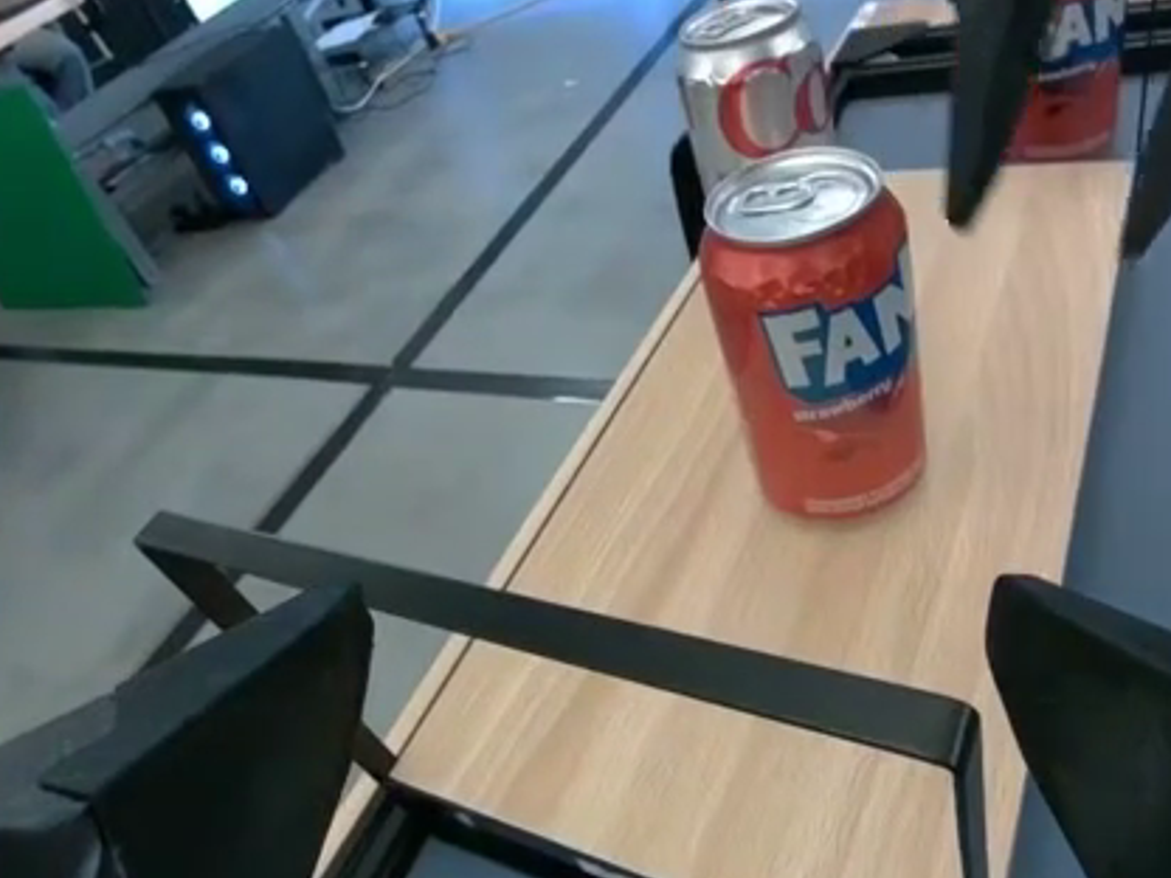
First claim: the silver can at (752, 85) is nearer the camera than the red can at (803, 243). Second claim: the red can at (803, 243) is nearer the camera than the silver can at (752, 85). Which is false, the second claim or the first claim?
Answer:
The first claim.
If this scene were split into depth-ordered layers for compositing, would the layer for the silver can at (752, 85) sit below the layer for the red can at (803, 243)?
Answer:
Yes.
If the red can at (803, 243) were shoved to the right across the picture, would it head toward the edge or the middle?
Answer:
The edge.
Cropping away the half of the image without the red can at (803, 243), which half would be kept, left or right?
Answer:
Right.
